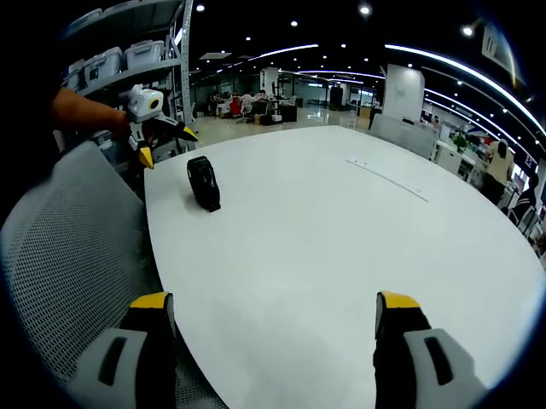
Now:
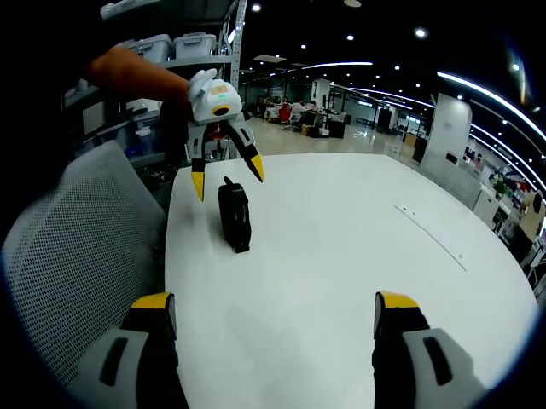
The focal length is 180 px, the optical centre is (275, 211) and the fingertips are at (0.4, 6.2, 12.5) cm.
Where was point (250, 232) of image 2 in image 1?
[219, 193]
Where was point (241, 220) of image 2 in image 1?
[209, 183]
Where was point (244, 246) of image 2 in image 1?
[216, 205]
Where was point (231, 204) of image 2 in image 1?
[199, 172]
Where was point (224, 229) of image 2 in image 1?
[196, 195]
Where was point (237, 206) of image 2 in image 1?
[204, 171]
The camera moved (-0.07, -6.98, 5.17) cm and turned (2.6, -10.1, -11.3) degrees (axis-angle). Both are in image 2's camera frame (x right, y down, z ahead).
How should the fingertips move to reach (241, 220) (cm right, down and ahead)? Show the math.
Match in image 1: (209, 183)
Lens distortion: too large to triangulate
Estimated depth ≈ 27.7 cm
Right of the camera ≈ -5.4 cm
Down from the camera ≈ 1.4 cm
From the fingertips = (right, down, depth) − fingertips = (-5.4, 1.4, 27.7) − (0.4, 6.2, 12.5) = (-5.8, -4.8, 15.2) cm
Would closing now pinch that exact spot? no
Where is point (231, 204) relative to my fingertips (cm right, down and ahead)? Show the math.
Match in image 1: (199, 172)
Lens distortion: too large to triangulate
Estimated depth ≈ 27.3 cm
Right of the camera = (x − centre x) × depth / focal length = (231 − 275) × 27.3 / 180 = -6.7 cm
Down from the camera = (y − centre y) × depth / focal length = (204 − 211) × 27.3 / 180 = -1.1 cm
From the fingertips = (right, down, depth) − fingertips = (-6.7, -1.1, 27.3) − (0.4, 6.2, 12.5) = (-7.1, -7.3, 14.8) cm
Would closing now pinch that exact spot? no
